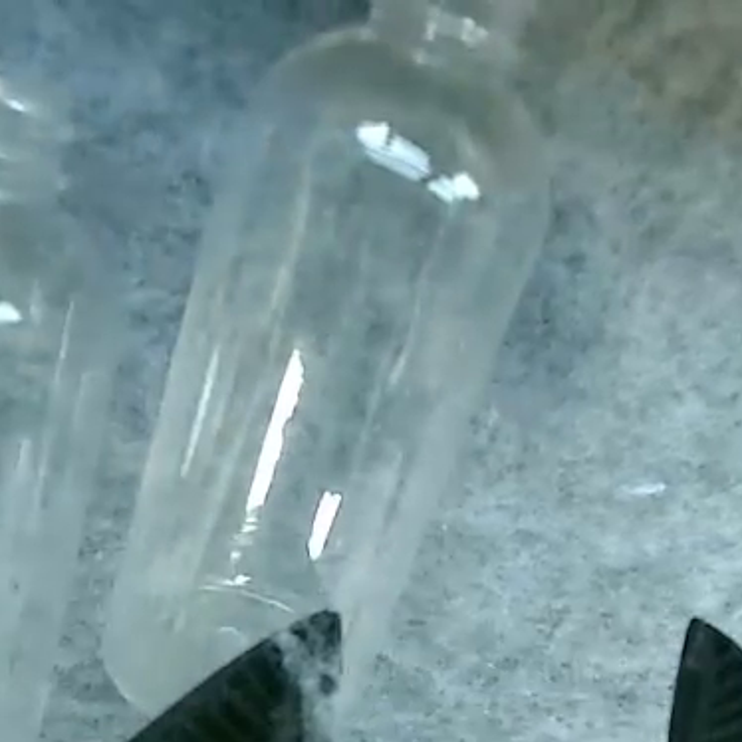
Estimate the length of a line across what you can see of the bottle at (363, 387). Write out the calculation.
Actual size ≈ 4.9 cm
Edges: (185, 318), (464, 426)
Size in pixels = √((464 - 185)² + (426 - 318)²) = 299 px
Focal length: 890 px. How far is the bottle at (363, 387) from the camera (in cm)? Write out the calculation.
Depth = focal length × actual size / size in pixels = 890 × 4.9 / 299 = 14.6 cm
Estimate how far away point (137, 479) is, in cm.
15.5
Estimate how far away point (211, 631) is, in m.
0.166
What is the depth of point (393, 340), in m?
0.145
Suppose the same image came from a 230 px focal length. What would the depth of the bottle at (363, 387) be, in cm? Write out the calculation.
Depth = focal length × actual size / size in pixels = 230 × 4.9 / 299 = 3.8 cm
